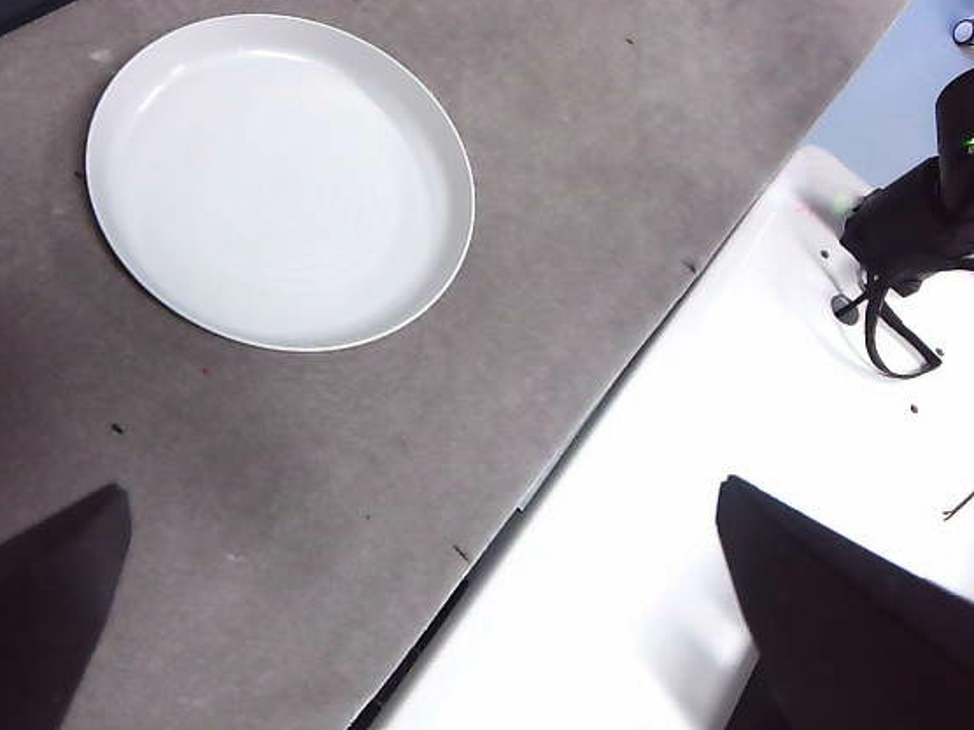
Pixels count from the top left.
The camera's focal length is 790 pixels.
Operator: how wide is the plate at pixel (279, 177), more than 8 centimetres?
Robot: Yes.
